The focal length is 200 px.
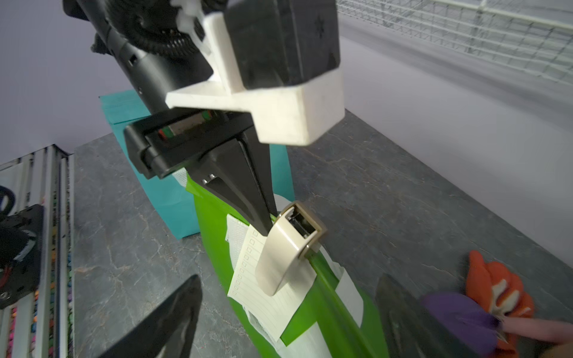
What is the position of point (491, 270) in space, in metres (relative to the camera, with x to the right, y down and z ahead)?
(0.329, 0.145, 0.324)

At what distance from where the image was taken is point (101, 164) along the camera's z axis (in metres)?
0.53

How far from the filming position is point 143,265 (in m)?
0.37

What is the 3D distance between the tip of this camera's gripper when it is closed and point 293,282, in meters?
0.06

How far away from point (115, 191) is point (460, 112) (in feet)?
2.40

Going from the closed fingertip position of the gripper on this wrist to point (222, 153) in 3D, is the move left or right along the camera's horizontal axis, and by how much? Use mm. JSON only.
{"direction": "left", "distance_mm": 40}

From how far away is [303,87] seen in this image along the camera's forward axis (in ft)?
0.20

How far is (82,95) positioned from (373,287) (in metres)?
0.80

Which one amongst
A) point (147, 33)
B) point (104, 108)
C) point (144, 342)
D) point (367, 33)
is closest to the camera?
point (144, 342)

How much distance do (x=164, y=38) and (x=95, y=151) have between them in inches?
25.56

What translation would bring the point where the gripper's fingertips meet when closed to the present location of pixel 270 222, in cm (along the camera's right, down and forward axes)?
(-1.3, -1.8, 4.9)

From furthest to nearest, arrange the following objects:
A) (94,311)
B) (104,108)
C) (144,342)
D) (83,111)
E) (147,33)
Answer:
1. (83,111)
2. (94,311)
3. (104,108)
4. (147,33)
5. (144,342)

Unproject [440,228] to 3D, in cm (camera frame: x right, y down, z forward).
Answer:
(28.5, 9.4, 37.5)

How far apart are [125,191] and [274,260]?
1.642 feet

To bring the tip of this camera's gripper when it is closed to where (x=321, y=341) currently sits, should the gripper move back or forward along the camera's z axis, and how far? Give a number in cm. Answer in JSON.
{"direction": "forward", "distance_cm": 4.4}

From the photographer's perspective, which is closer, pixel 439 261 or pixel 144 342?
pixel 144 342

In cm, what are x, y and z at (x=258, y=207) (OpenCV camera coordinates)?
(-2.0, 2.1, 13.8)

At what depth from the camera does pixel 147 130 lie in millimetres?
104

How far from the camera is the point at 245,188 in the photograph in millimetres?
131

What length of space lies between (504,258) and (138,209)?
70.2 centimetres

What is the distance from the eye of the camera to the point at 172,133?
108mm

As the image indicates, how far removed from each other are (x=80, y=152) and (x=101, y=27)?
0.65 metres

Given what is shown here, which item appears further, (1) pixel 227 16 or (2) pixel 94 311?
(2) pixel 94 311

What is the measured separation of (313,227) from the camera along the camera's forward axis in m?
0.13

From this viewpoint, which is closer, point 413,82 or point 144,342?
point 144,342

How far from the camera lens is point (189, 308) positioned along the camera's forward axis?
88 millimetres

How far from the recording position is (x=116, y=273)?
365 millimetres
